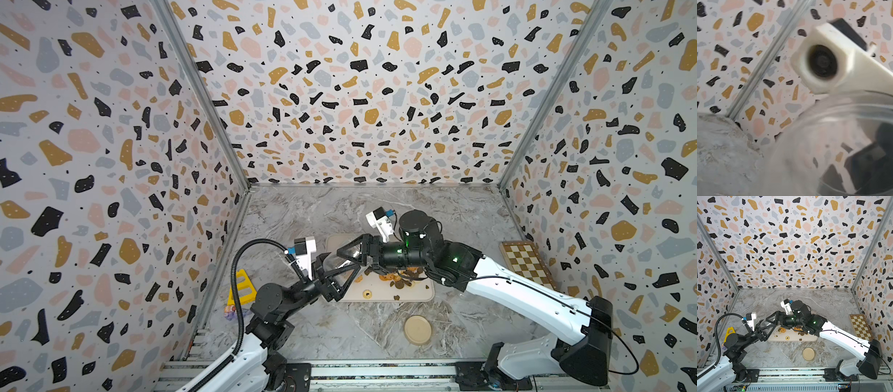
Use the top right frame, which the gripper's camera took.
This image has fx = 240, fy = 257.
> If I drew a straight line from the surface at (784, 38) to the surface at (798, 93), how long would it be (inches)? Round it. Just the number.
8
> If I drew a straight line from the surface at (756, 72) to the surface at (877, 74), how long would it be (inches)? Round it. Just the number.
33
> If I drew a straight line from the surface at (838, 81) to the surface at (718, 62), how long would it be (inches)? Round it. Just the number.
29
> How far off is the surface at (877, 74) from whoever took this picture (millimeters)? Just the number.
139
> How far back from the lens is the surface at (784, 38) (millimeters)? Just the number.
920
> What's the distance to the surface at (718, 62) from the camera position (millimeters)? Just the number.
829
